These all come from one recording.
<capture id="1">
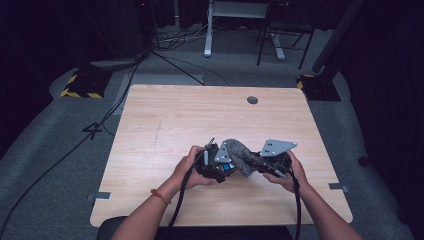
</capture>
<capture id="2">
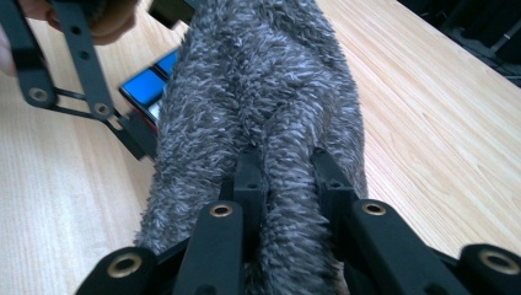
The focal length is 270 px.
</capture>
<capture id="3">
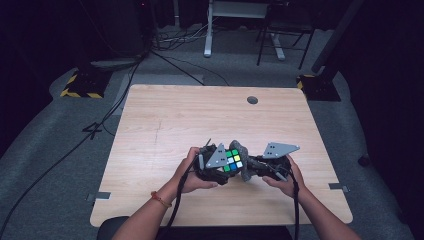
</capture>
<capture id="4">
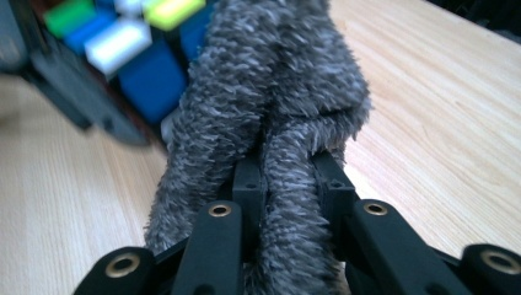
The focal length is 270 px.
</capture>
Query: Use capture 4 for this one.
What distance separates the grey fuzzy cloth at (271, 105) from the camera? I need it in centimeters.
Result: approximately 9.1 cm
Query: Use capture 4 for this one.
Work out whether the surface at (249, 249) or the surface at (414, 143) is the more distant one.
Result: the surface at (414, 143)
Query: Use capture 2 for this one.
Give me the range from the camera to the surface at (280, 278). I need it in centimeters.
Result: approximately 7.2 cm
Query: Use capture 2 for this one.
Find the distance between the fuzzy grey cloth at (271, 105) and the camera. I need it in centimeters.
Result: approximately 9.5 cm
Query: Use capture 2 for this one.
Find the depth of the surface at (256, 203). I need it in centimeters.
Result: approximately 7.6 cm
